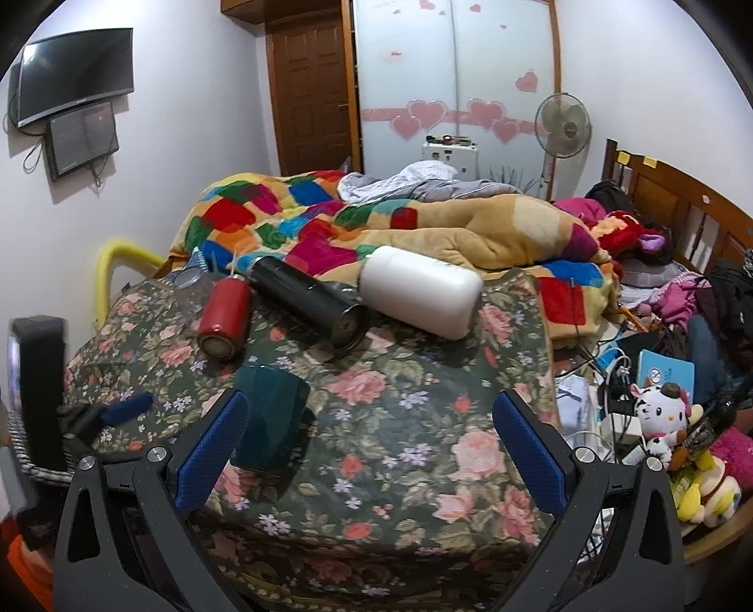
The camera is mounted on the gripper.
**Tell me the width of the white flask located at (419, 292) in the real world.
(A) 13.8 cm
(B) 4.6 cm
(C) 7.9 cm**
C

**Let me know the length of the white flask located at (419, 292).
(A) 29.6 cm
(B) 135.5 cm
(C) 13.9 cm
(D) 63.4 cm**
C

**The black flask located at (308, 301) — depth?
(A) 116.6 cm
(B) 32.5 cm
(C) 61.5 cm
(D) 17.1 cm**
B

**How far is the white flask located at (419, 292) away from the red flask located at (224, 320)?
(A) 22.9 cm
(B) 11.5 cm**
A

